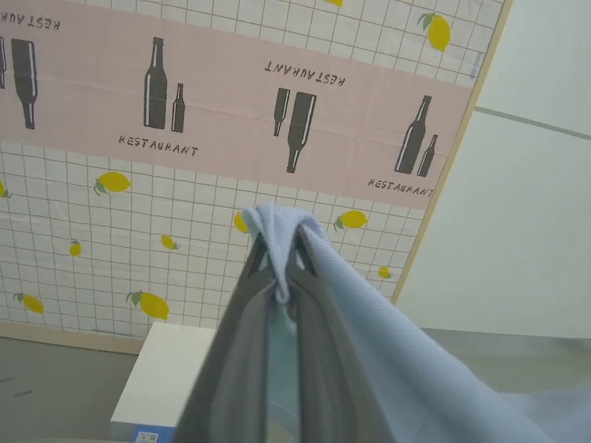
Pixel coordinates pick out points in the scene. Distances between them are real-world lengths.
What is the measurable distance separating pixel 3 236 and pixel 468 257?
1434mm

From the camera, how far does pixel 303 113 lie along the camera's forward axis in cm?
66.4

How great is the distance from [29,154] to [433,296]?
132.8 centimetres

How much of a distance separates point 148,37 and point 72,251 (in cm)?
55.4

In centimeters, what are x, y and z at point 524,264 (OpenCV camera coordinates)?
(85.3, 15.9, 117.0)

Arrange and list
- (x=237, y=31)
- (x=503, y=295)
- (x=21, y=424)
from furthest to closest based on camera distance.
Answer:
(x=503, y=295)
(x=21, y=424)
(x=237, y=31)

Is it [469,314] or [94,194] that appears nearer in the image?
[94,194]

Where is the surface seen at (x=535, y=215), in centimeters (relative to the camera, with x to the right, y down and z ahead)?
(83.6, -2.1, 108.6)

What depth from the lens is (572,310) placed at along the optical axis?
4.315 feet

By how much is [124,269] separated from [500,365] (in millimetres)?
1435

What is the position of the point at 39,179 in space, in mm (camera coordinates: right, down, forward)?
(-597, -98, 636)

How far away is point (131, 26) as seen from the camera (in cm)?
54.0

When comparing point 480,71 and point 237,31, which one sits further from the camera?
point 480,71

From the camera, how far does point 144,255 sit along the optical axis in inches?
29.65

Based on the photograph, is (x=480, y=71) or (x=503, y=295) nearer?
(x=480, y=71)

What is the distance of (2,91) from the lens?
1.801ft

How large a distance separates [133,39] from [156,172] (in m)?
0.28

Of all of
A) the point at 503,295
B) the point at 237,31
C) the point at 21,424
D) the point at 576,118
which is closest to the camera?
the point at 237,31

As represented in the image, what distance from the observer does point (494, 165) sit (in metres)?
0.98

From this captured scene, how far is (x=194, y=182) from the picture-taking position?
27.19 inches

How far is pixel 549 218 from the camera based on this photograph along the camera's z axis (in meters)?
1.10

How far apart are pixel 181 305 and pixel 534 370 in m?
1.41

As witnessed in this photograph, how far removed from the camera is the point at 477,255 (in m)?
1.12
